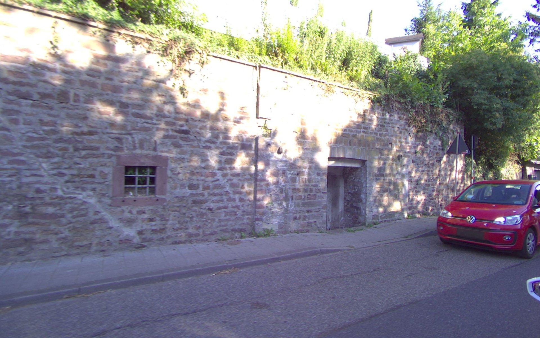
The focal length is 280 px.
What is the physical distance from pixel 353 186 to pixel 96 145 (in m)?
6.94

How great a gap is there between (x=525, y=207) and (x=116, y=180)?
796 cm

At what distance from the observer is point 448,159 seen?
10.9 metres

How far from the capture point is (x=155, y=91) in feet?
16.9

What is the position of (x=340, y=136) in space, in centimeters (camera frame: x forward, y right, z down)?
(775, 192, -92)

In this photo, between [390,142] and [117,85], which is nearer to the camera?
[117,85]

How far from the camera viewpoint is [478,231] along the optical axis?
18.9 feet

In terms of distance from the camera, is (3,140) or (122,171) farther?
(122,171)

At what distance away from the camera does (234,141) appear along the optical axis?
6063mm

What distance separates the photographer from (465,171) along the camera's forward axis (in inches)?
479

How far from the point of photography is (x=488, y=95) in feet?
35.3

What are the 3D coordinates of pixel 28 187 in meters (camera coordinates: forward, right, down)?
(4.33, -3.80, 0.25)

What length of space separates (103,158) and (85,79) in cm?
130

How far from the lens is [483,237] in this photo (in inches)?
224

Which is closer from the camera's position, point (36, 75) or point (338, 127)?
point (36, 75)

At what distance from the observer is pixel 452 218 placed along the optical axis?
6239 mm

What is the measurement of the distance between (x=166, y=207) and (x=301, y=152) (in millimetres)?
3444

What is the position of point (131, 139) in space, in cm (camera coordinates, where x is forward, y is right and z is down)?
(505, -256, -55)

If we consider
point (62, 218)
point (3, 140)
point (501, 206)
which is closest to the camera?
point (3, 140)

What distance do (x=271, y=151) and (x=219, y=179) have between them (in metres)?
1.40

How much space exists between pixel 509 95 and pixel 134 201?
14485mm

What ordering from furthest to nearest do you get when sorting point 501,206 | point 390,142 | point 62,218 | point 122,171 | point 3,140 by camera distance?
point 390,142, point 501,206, point 122,171, point 62,218, point 3,140

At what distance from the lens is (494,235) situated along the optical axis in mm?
5542
